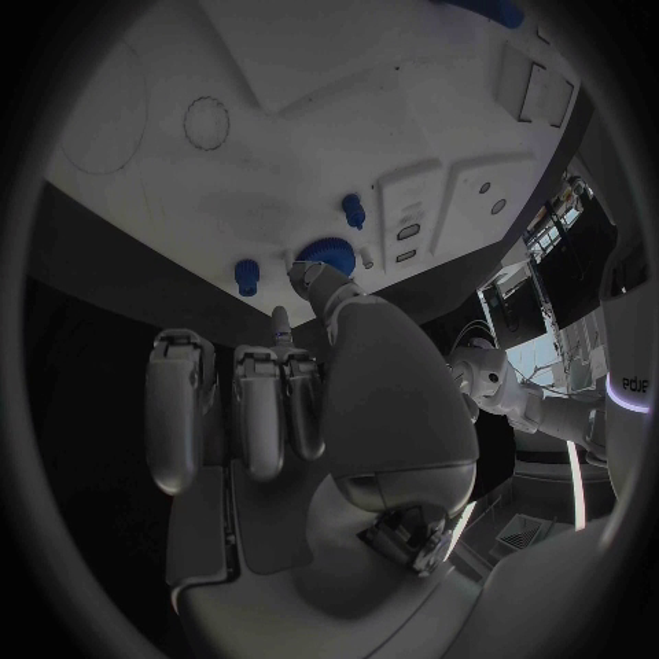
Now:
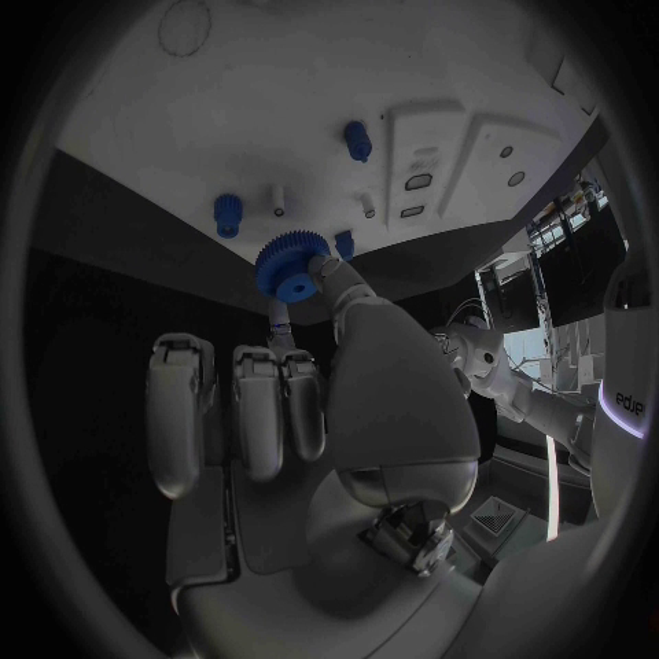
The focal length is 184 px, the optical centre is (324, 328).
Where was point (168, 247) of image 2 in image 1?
[191, 302]
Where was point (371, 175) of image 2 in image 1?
[367, 233]
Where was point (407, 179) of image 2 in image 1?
[398, 231]
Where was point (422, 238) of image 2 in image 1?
[418, 275]
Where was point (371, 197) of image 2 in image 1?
[368, 250]
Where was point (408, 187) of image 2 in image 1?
[400, 237]
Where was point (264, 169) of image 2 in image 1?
[277, 239]
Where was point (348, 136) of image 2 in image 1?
[345, 208]
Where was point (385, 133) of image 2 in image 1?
[376, 199]
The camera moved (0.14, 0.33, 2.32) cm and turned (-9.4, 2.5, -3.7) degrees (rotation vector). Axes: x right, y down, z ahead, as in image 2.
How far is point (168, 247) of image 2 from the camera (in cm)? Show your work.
Match in image 1: (191, 302)
Lens distortion: too large to triangulate
Estimated depth ≈ 13.1 cm
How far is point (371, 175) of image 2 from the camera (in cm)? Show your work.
Match in image 1: (367, 233)
Lens distortion: too large to triangulate
Estimated depth ≈ 12.1 cm
